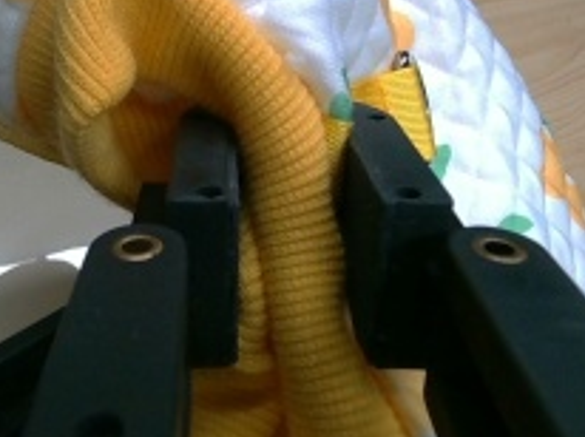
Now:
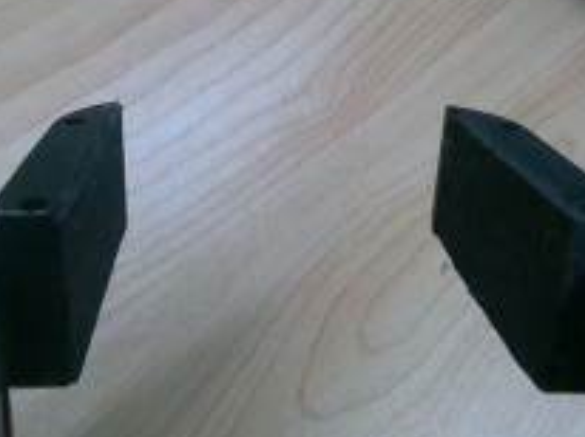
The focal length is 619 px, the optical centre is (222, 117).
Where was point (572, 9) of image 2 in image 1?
out of view
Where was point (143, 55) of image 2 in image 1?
hidden
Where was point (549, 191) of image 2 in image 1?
on the gripper
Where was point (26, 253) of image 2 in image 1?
on the gripper
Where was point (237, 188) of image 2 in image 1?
out of view
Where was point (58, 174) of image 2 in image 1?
on the gripper
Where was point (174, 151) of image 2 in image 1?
hidden
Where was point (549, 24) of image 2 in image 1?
out of view
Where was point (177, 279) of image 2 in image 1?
hidden
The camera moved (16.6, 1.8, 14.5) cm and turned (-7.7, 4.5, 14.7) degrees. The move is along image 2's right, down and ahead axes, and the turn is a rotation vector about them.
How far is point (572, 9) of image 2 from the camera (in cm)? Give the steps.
Match in image 1: out of view, so can't triangulate
Depth by eye: about 23.6 cm
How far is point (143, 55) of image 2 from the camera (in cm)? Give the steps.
Match in image 1: hidden, so can't triangulate
Depth by eye: about 18.7 cm
